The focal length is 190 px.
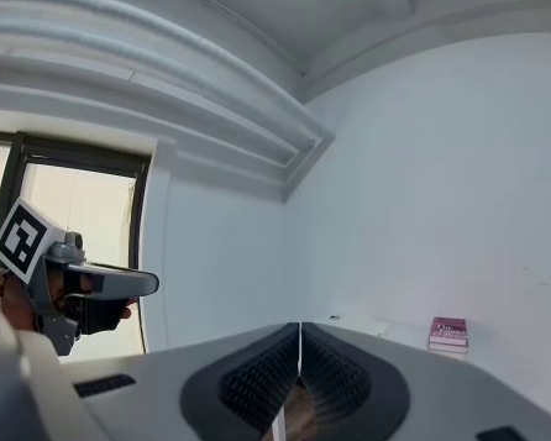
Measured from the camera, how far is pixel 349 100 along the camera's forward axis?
4.139ft

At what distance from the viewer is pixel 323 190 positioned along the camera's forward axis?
1.362 metres

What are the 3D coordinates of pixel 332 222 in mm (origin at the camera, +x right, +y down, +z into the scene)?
(400, 16, 1263)

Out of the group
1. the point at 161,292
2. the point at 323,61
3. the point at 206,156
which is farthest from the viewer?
the point at 323,61

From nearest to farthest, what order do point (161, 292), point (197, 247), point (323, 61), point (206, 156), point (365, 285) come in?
1. point (161, 292)
2. point (365, 285)
3. point (197, 247)
4. point (206, 156)
5. point (323, 61)

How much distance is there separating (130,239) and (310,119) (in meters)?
1.425

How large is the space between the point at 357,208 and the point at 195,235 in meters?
1.040

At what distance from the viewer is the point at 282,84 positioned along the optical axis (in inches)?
66.07

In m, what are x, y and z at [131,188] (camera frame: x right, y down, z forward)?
(-1.004, -0.226, 1.151)

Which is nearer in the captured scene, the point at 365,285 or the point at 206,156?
the point at 365,285

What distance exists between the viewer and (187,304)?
3.369 feet

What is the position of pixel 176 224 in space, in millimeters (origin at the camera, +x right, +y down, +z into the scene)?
(-591, 19, 1060)

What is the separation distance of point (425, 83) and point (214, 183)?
156.7 centimetres

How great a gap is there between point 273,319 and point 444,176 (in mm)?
1542

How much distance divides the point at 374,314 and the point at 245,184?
4.154 ft

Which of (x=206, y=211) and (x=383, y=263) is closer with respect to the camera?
(x=383, y=263)

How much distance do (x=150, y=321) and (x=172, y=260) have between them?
0.364 meters

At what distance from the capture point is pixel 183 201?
1106mm

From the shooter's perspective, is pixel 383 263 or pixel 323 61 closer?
pixel 383 263

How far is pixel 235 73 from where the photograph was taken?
0.806 meters

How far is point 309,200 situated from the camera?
1448 millimetres

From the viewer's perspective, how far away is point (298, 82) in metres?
1.858

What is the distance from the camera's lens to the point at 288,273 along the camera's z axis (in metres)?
1.523
